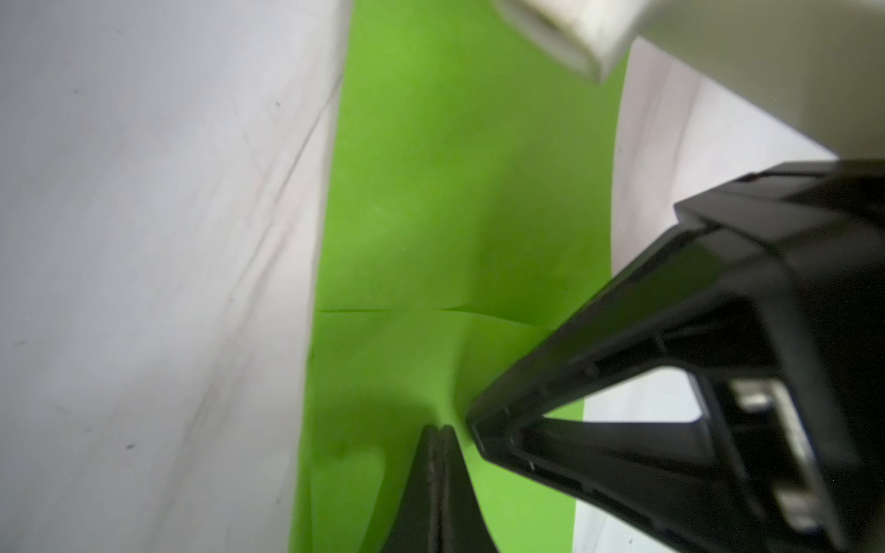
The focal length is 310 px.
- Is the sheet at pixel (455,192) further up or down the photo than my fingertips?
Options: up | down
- up
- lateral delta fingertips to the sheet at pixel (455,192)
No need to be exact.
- 7 mm to the right
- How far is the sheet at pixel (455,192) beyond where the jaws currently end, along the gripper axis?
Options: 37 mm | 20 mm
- 37 mm
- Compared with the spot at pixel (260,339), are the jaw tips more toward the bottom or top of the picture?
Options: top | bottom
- bottom
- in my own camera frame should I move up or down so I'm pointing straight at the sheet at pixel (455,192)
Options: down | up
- up
